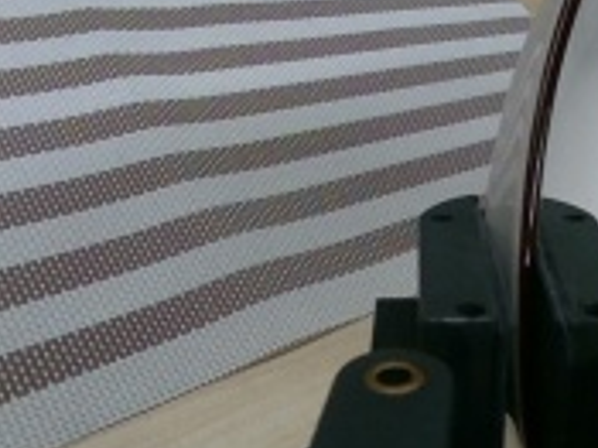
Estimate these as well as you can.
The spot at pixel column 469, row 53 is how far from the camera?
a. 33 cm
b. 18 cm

a

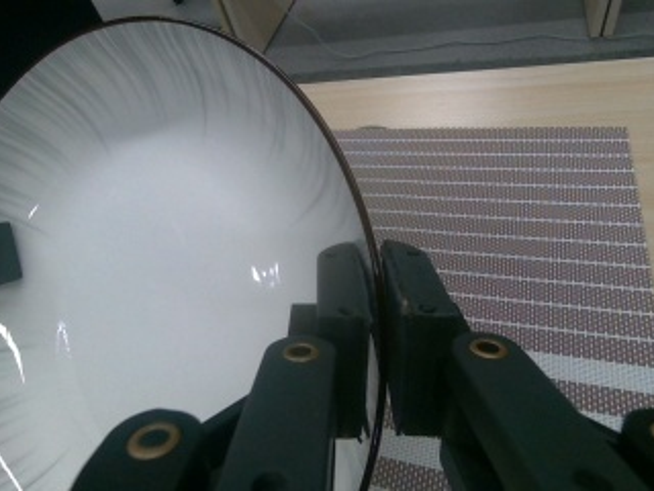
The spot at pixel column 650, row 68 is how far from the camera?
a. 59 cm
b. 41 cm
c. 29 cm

c

